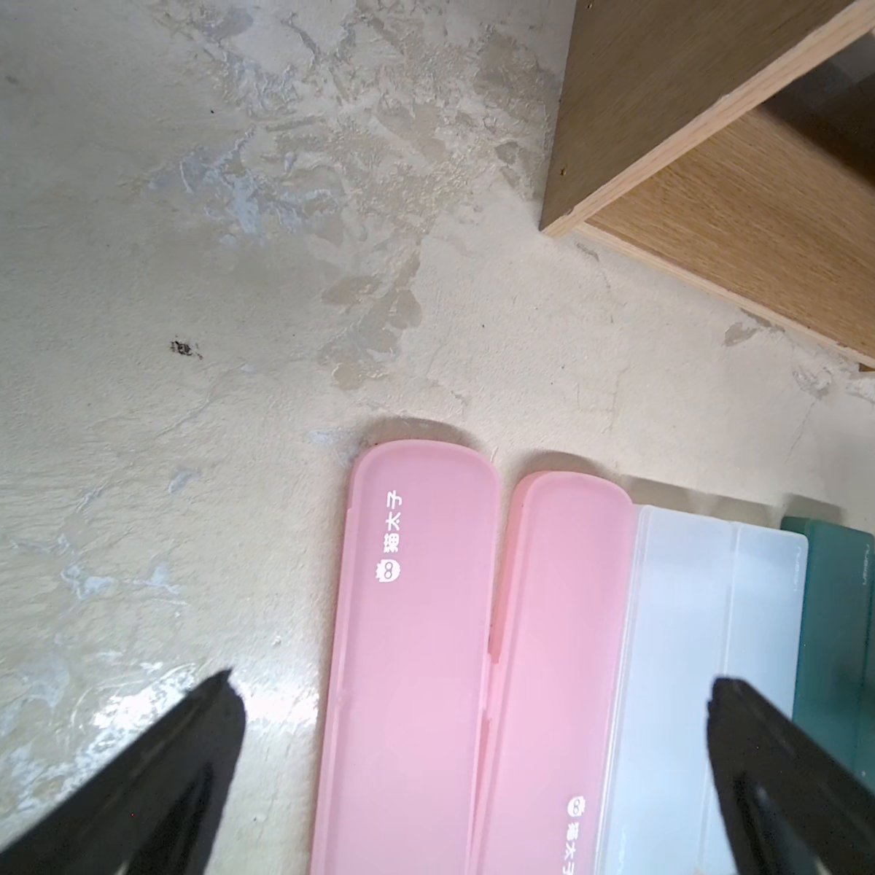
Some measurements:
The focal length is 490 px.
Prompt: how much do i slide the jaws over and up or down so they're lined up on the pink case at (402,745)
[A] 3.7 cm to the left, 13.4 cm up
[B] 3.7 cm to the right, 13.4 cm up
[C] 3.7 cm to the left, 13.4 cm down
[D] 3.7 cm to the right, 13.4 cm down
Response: C

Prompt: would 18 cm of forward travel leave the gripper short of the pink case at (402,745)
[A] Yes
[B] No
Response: B

